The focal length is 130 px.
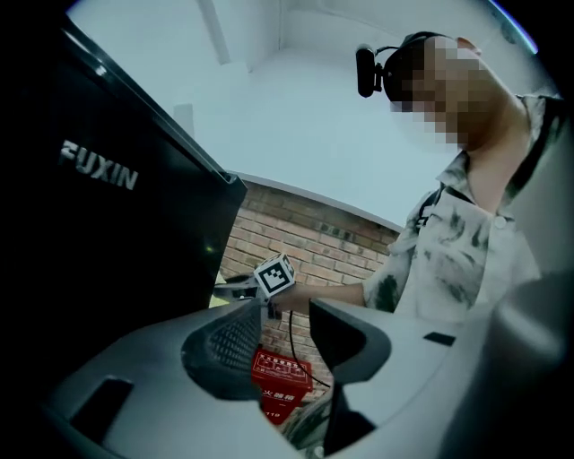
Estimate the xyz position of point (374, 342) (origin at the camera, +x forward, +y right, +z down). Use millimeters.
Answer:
(45, 41, 52)

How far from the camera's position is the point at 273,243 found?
2.354ft

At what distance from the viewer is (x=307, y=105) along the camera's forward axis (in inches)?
22.52

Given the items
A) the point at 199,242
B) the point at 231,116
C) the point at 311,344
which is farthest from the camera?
the point at 311,344

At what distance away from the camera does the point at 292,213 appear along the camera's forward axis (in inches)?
28.85

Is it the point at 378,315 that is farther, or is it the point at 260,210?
the point at 260,210

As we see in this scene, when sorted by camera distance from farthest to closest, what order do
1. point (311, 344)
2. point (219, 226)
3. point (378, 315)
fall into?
point (311, 344), point (219, 226), point (378, 315)

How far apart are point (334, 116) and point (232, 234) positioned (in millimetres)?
854

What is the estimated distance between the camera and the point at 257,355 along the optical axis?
581 millimetres

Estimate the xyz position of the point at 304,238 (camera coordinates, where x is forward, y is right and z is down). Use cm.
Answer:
(72.1, 9.7, 3.8)

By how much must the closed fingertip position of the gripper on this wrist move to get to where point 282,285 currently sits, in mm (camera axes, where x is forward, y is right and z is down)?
(161, -15, 61)

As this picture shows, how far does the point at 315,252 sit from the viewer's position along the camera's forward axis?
0.713 m

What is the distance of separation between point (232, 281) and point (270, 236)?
42.1cm

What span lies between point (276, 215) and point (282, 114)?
0.542 m

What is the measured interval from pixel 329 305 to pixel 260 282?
0.200 metres

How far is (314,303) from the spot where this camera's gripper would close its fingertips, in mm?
18

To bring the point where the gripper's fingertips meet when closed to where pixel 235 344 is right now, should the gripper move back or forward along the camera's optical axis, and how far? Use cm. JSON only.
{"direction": "back", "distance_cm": 3.8}

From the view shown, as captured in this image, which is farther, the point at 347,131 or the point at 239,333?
the point at 347,131

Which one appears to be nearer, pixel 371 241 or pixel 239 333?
pixel 239 333

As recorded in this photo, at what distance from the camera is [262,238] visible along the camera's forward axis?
719mm

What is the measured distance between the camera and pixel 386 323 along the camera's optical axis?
2.17 inches

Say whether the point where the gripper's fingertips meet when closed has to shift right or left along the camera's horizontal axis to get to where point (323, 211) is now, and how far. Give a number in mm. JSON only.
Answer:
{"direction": "right", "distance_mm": 197}

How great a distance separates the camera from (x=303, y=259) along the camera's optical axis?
27.91 inches

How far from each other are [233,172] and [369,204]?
0.676m

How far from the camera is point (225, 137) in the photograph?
58.0 centimetres

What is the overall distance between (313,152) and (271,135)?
0.225 m

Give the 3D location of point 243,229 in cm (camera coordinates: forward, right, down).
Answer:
(72.5, -23.6, -1.0)
